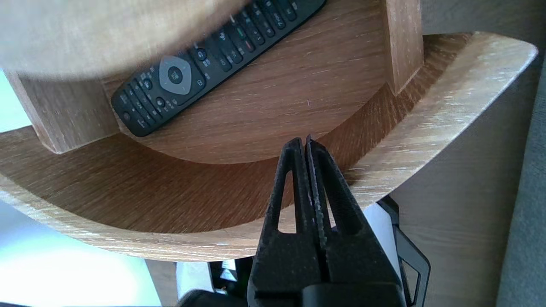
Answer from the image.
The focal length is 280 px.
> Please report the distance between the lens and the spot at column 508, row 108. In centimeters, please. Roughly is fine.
55cm
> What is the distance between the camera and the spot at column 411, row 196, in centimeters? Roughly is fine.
69cm
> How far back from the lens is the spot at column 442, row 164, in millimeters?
638mm
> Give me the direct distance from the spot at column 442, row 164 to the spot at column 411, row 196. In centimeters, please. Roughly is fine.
11cm
